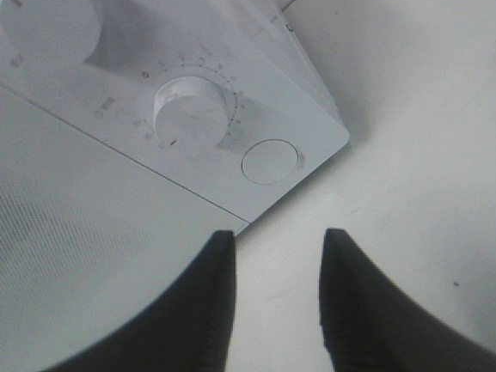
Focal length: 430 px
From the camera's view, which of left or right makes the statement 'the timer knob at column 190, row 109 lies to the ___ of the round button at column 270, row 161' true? Left.
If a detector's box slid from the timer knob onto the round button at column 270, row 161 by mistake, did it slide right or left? Right.
